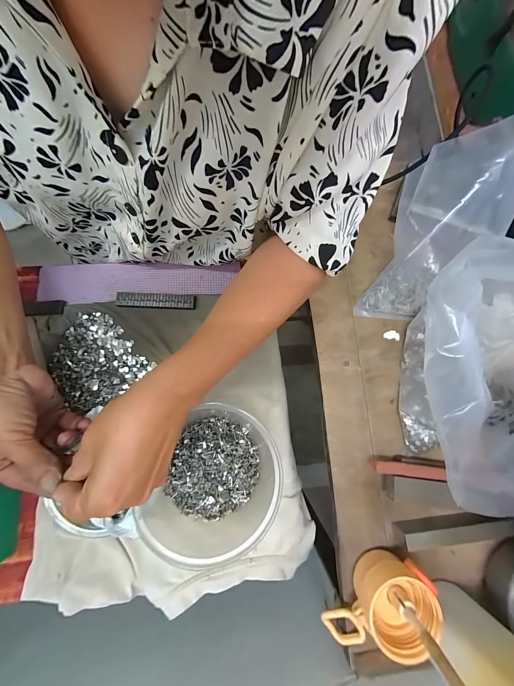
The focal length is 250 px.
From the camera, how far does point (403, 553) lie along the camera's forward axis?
26.6cm

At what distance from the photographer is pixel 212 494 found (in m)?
0.267

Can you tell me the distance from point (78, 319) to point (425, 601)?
0.477 meters

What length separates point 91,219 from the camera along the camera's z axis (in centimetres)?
27.7

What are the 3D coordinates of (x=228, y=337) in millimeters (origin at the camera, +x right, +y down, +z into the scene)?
(-23, -4, 201)

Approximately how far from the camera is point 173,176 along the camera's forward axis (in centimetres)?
19.1

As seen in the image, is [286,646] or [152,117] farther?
[286,646]

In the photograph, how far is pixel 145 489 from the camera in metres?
0.176

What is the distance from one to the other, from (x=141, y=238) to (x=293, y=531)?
37.4cm

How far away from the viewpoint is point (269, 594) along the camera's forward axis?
1.525 feet

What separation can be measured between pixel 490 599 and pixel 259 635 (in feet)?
1.266

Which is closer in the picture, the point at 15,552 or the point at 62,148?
the point at 62,148

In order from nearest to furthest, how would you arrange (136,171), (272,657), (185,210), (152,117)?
(152,117) < (136,171) < (185,210) < (272,657)

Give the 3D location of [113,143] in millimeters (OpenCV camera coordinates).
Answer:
(-102, -142, 177)

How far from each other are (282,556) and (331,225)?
357 mm

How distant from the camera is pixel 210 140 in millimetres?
164

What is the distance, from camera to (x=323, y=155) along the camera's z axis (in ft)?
0.512

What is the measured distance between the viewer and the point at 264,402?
12.63 inches

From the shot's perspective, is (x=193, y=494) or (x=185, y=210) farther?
(x=193, y=494)

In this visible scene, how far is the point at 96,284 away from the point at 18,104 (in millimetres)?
199

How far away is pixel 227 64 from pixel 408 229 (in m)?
0.298

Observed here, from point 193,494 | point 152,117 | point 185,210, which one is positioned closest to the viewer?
point 152,117

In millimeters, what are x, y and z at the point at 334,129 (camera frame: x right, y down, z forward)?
(47, -130, 152)
